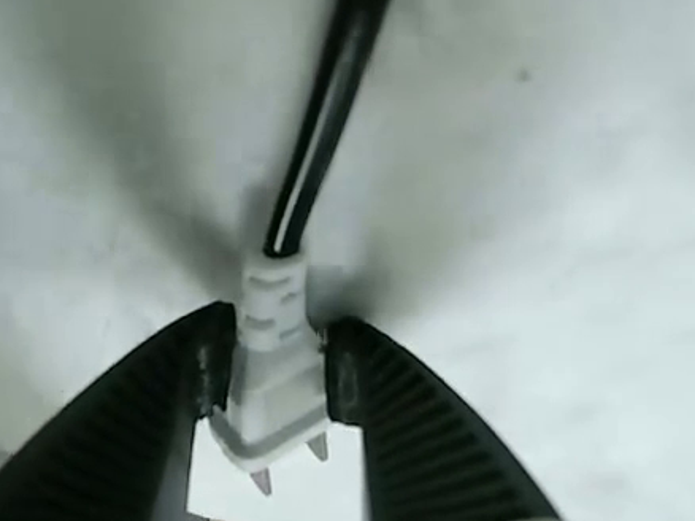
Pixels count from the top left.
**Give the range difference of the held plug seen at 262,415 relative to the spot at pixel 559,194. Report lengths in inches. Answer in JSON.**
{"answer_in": 1.3}

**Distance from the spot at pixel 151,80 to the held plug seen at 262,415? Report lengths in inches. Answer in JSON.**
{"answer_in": 2.4}

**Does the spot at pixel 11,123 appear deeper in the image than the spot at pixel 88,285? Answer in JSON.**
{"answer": false}

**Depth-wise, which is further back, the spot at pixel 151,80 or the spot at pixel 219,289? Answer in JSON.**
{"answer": "spot at pixel 219,289"}

